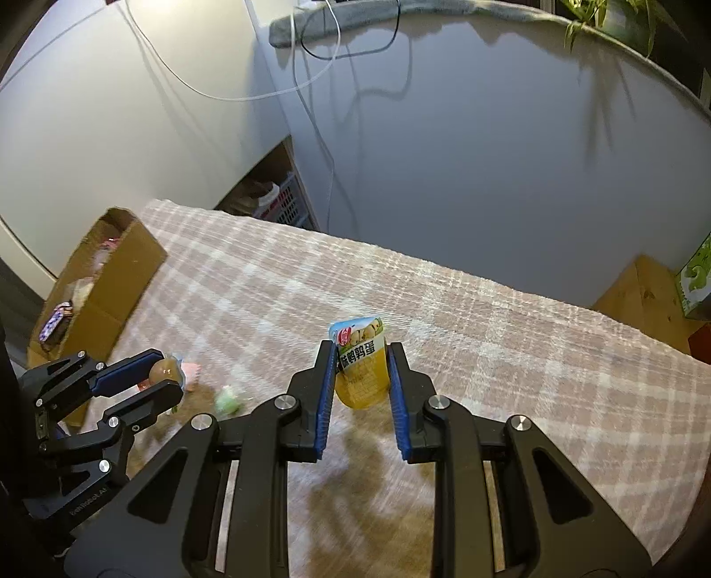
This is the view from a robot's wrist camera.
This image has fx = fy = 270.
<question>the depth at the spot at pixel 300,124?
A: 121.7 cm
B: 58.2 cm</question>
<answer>B</answer>
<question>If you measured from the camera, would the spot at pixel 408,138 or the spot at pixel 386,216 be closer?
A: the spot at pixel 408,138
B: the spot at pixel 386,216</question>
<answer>A</answer>
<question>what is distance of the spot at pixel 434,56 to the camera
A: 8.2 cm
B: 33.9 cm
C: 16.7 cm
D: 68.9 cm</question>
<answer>B</answer>
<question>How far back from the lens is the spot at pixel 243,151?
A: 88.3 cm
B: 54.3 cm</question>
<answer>B</answer>
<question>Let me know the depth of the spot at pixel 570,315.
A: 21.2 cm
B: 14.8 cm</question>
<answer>B</answer>
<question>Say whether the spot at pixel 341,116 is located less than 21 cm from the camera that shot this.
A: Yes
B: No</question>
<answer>B</answer>
